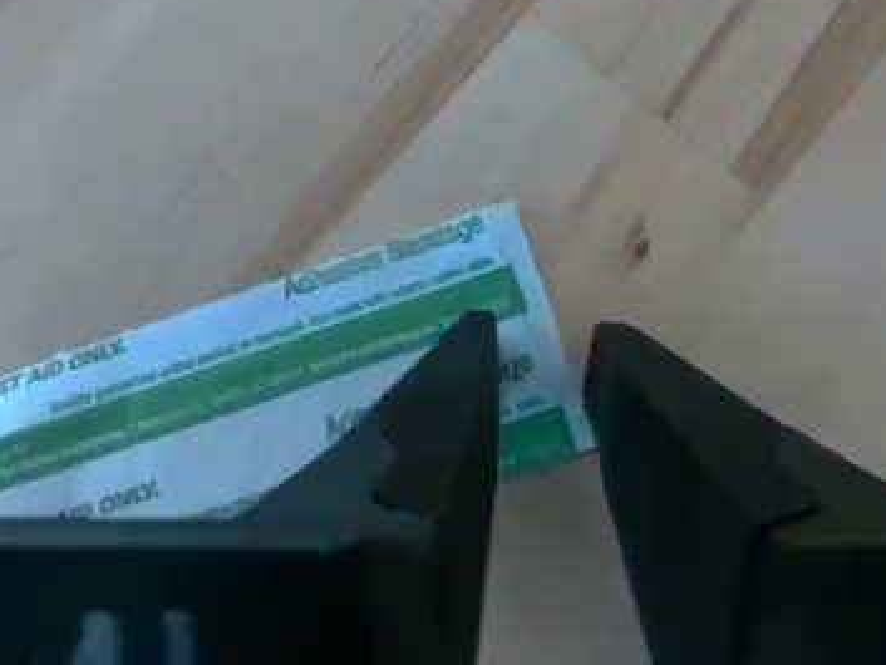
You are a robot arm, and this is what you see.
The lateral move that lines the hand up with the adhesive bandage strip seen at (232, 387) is thirty-seven millimetres to the left.
